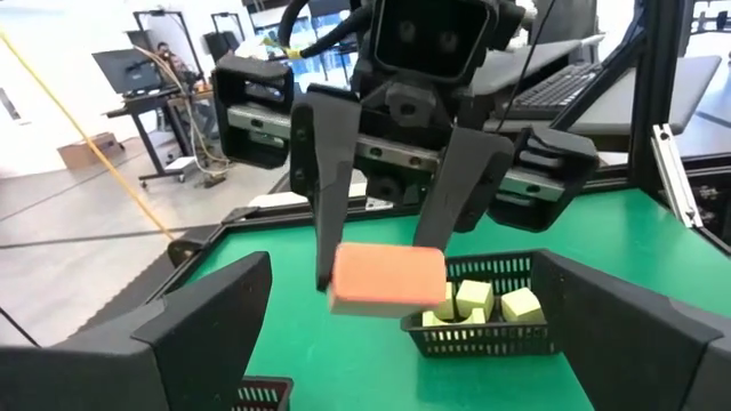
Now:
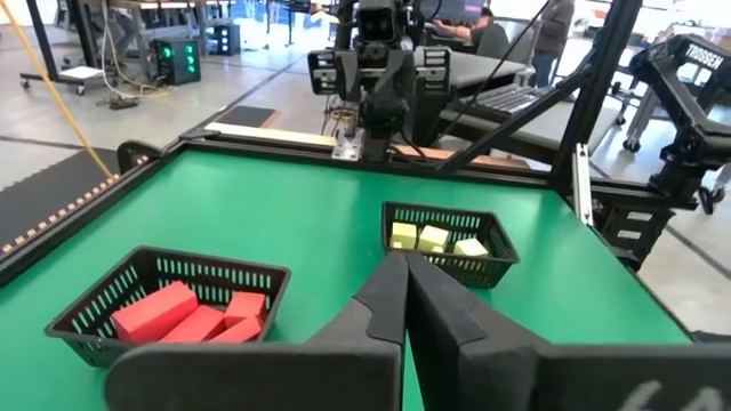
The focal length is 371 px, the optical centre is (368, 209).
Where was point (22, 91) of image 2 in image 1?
[142, 191]
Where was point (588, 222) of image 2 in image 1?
[695, 222]
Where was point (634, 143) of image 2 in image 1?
out of view
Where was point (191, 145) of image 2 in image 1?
[233, 228]
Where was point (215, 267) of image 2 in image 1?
hidden
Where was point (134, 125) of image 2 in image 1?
[224, 197]
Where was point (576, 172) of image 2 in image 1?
[661, 161]
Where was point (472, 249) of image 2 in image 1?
[520, 305]
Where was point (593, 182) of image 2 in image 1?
[692, 163]
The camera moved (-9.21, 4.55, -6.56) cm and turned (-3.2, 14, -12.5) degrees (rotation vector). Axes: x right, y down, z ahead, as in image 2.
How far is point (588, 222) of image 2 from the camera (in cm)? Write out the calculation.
Match in image 1: (695, 222)
Lens distortion: small
With the camera's turn undone = (695, 222) rotated by (3.2, -14, 12.5) degrees = (553, 251)
Shift in x = 553 - 588 = -35 px
Pixels from centre = 553 - 368 = 185 px
Depth = (focal length * move right - pixels from centre * move ahead) / shift = (371 * (-9.21) - 185 * (-6.56)) / (-35) = (-3416.91 - (-1213.6)) / (-35) = -2203.31 / (-35) = 63.0 cm
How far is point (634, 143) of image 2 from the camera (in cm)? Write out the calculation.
Match in image 1: out of view, so can't triangulate
Depth by eye: about 375.2 cm
